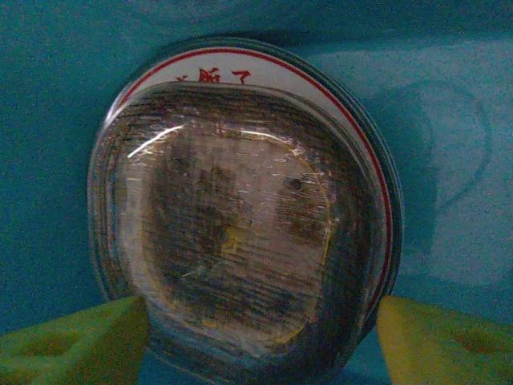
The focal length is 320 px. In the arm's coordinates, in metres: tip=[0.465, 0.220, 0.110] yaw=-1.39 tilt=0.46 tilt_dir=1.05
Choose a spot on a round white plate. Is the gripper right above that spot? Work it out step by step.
Round white plate: pixel (276, 80)
Spot straight below the gripper: (298, 260)
Offset right in the image ≈ -0.012 m
Offset up in the image ≈ 0.076 m
Image right, in the arm's axes = (cos(yaw), sin(yaw)) = (cos(-1.39), sin(-1.39)) = (0.180, -0.984)
Image up, in the arm's axes = (-sin(yaw), cos(yaw)) = (0.984, 0.180)
Move = offset right × image right + offset up × image up = -0.012 × (0.180, -0.984) + 0.076 × (0.984, 0.180) = (0.073, 0.025) m
Target = tip + move = (0.465, 0.220) + (0.073, 0.025) = (0.538, 0.245) m
Length of the move = √(0.073² + 0.025²) = 0.077 m
Lined up (within 0.02 m)? 0.077 ≥ 0.02, so no
